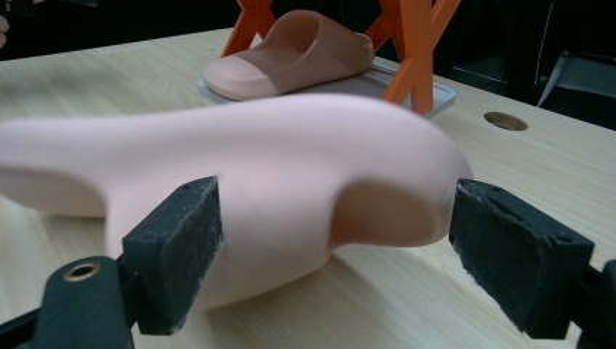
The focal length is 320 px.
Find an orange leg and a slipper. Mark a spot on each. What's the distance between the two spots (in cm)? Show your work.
Orange leg: pixel (254, 21), depth ≈ 41.5 cm
Slipper: pixel (311, 53), depth ≈ 37.8 cm
Offset across the image ≈ 9.3 cm
Depth offset = 41.5 - 37.8 = 3.7 cm
Total distance = √(offset across the image² + depth offset²) = √(9.3² + 3.7²) = 10.0 cm
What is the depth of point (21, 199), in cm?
19.3
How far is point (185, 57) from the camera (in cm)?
49.2
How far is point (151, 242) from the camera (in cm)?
6.2
